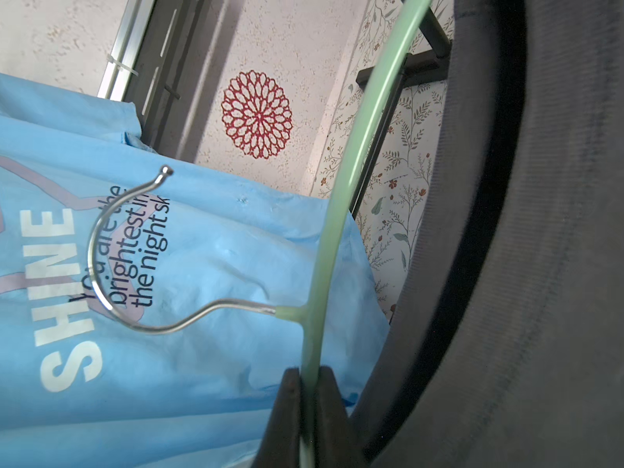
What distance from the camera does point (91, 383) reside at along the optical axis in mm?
180

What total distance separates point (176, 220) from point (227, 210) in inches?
2.76

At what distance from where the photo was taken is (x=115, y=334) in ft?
0.665

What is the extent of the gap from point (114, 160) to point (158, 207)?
0.206 feet

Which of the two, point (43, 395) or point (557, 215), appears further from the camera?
point (43, 395)

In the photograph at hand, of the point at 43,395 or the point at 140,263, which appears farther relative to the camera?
the point at 140,263

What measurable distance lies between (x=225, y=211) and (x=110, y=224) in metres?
0.119

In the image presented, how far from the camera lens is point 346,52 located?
25.08 inches

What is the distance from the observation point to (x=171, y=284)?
253 millimetres

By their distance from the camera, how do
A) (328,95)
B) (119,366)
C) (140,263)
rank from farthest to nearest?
1. (328,95)
2. (140,263)
3. (119,366)

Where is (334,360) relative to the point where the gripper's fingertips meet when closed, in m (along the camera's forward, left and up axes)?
(0.196, -0.024, -0.082)

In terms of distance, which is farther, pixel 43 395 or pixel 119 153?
pixel 119 153

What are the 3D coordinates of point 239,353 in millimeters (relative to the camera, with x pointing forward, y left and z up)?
(261, 72, -110)

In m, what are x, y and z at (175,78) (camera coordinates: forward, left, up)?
(0.367, 0.191, 0.203)

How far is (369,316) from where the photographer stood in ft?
1.143

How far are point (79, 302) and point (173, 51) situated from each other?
1.048 ft

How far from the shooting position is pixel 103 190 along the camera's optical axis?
24.5 cm

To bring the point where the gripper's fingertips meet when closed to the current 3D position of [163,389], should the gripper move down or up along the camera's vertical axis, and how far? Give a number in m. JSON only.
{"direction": "down", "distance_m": 0.062}

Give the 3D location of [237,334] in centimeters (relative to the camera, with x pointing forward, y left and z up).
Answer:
(26.9, 7.6, -9.6)

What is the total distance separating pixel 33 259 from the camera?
0.637 ft

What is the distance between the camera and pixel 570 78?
6.7 centimetres

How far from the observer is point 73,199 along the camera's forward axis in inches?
8.94

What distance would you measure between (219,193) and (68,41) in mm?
311

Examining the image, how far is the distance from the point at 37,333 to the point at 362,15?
79.6 centimetres

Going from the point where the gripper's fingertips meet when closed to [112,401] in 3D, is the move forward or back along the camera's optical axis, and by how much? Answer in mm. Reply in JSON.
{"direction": "forward", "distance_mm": 87}

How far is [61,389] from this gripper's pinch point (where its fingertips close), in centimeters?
18.5

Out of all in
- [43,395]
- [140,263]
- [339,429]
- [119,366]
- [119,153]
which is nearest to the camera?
[339,429]
